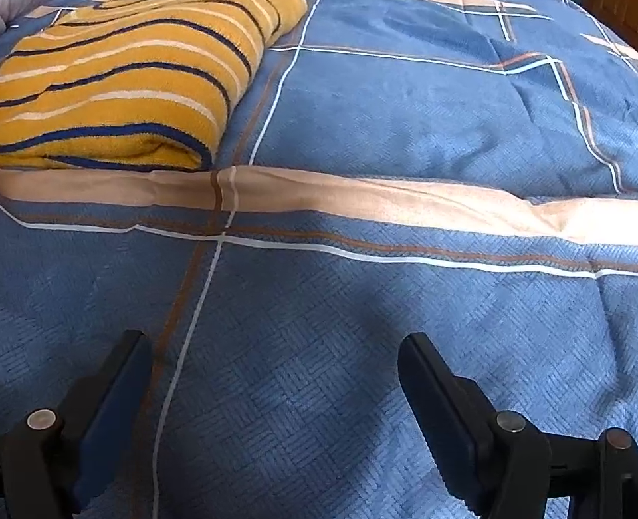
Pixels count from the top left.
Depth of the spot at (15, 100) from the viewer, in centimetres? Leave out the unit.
19.9

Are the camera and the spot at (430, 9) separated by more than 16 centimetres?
yes

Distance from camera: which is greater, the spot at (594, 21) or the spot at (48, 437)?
spot at (594, 21)

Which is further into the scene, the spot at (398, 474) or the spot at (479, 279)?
spot at (479, 279)

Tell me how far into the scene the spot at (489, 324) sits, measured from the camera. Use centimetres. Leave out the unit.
15.3

